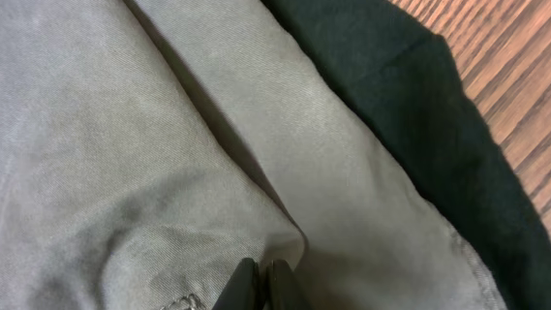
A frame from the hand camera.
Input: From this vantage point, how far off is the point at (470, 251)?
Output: 0.096 metres
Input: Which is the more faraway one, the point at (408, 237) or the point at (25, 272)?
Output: the point at (25, 272)
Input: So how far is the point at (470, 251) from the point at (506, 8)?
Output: 0.082 metres
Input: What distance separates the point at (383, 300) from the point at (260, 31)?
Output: 0.093 metres
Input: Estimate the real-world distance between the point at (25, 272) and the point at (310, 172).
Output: 0.117 metres
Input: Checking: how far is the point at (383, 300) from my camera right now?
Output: 0.098 metres
